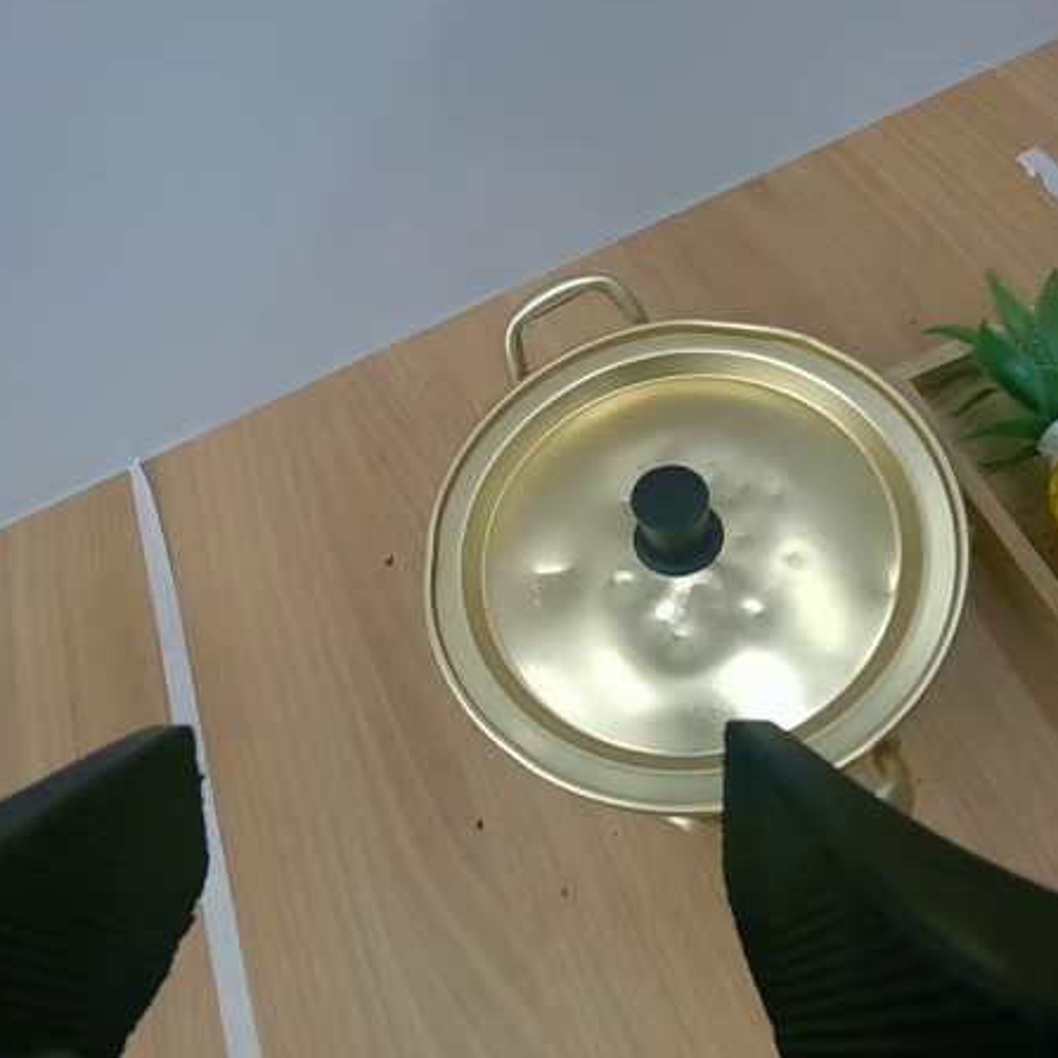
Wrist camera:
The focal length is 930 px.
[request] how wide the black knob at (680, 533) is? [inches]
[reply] I'd put it at 0.9 in.
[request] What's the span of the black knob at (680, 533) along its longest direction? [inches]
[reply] That's around 1.3 in.
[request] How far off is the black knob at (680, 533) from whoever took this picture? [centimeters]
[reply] About 26.8 cm from the camera.
